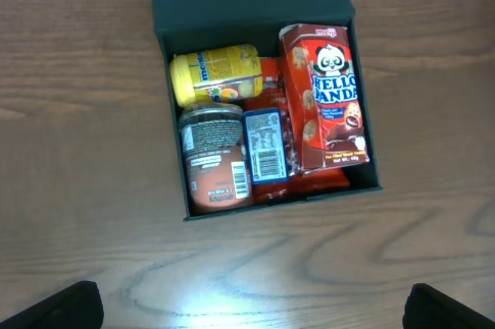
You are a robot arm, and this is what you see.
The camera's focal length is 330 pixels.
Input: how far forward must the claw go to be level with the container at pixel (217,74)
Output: 27.5 cm in the pointing direction.
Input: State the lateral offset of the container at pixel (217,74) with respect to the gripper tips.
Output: 3.2 cm left, more or less.
